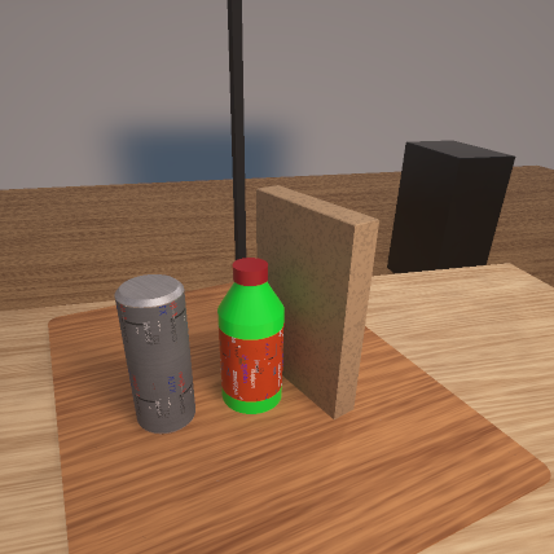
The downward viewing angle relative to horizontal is 25°.
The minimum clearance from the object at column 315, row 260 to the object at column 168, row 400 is 10 cm.
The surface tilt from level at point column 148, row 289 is 0°.
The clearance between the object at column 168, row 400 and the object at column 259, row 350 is 3 cm.
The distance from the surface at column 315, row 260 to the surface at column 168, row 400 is 17 cm.
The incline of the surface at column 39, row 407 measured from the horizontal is 0°.
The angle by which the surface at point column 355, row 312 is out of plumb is 0°.
